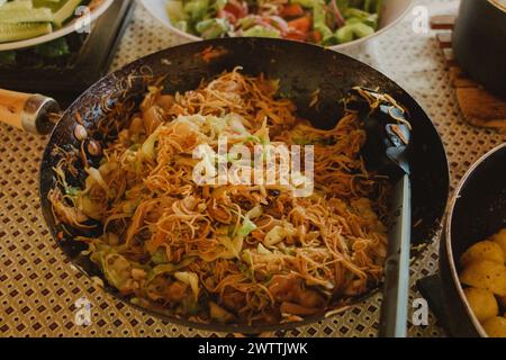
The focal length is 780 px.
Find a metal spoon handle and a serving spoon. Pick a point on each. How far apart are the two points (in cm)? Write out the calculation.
Metal spoon handle: pixel (397, 264), depth ≈ 54.5 cm
Serving spoon: pixel (397, 169), depth ≈ 62.7 cm
Difference across the image ≈ 7.0 cm
Depth difference = 62.7 - 54.5 = 8.2 cm
Straight-line distance = sqrt(difference across the image^2 + depth difference^2) = sqrt(7.0^2 + 8.2^2) = 10.8 cm
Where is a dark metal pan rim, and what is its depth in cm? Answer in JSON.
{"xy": [215, 325], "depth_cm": 53.3}
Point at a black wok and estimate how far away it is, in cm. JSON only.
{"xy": [299, 86], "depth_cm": 73.6}
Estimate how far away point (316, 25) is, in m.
0.830
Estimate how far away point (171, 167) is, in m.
0.639
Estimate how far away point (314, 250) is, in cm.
60.0
